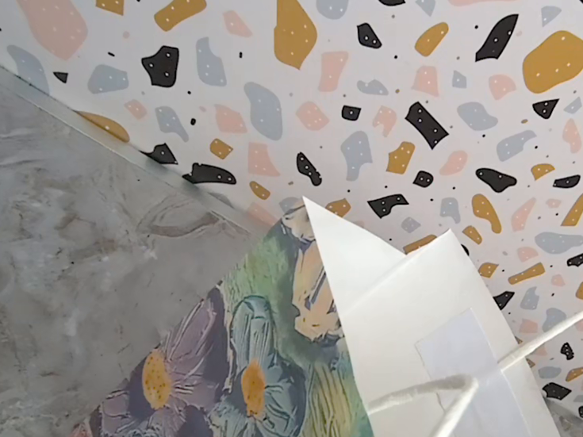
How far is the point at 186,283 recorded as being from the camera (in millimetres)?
505

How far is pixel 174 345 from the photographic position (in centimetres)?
26.6

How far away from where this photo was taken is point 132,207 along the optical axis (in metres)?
0.525

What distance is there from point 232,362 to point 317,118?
349mm

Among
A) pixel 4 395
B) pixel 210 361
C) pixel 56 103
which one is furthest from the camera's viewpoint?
pixel 56 103

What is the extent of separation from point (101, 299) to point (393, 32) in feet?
1.053

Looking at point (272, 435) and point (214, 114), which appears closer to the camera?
point (272, 435)

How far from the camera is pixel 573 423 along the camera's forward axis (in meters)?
0.791

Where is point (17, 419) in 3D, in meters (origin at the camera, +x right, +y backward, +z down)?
(-0.168, -0.362, 0.121)

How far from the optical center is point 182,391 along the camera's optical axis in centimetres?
24.6

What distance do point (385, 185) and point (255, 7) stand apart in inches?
8.35

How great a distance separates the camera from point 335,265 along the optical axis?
0.212 m

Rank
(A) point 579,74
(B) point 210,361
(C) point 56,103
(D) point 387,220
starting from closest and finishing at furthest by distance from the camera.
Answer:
(B) point 210,361
(A) point 579,74
(C) point 56,103
(D) point 387,220

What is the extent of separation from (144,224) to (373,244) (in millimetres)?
331

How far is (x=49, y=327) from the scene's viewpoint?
0.411 m

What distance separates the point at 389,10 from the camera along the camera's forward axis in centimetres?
47.1

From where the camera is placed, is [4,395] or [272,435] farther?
[4,395]

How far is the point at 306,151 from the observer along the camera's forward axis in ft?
1.847

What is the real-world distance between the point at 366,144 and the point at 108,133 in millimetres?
250

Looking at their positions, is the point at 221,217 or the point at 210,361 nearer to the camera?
the point at 210,361

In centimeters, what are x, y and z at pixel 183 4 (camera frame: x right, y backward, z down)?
(-8.2, -48.7, -16.3)

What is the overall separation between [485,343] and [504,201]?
0.392m

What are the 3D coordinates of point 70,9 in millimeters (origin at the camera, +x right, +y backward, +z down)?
(-176, -506, -159)
